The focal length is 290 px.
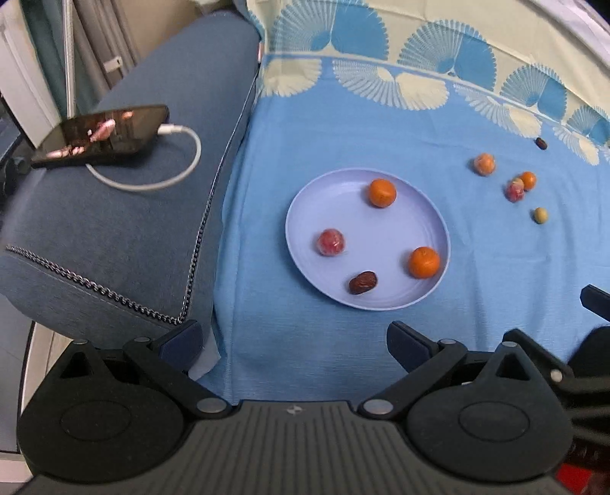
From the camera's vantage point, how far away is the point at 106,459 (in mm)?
34

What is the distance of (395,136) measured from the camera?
1.453 ft

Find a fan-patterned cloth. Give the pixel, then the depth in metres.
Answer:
[381, 57], 0.514 metres

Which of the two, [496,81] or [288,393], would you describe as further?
[496,81]

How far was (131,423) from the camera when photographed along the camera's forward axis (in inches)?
1.84

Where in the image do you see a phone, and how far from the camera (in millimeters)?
(101, 135), 206 millimeters

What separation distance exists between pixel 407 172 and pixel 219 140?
0.914 ft

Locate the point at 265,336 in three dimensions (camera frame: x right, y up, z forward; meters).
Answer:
(-0.033, -0.086, 0.284)

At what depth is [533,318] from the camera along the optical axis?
27.2 cm

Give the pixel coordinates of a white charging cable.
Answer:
(198,150)

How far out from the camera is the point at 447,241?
12.21 inches

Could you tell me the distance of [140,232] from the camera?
0.208m

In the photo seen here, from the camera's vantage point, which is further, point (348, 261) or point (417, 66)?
point (417, 66)

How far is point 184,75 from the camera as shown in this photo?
0.991 ft

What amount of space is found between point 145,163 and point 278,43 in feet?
1.566

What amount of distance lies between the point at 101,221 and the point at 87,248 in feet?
0.083

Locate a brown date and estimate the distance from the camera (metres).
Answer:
(362, 283), 0.291 metres

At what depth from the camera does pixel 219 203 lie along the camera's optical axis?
1.125 feet

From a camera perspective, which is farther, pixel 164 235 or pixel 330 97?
pixel 330 97

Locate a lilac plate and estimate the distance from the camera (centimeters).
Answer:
[381,300], 29.8 centimeters

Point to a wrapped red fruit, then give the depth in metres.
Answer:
(330, 241), 0.312 metres

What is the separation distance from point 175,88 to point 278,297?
0.283 metres

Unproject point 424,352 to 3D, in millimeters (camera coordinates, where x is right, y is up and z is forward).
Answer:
(49, -38, 97)
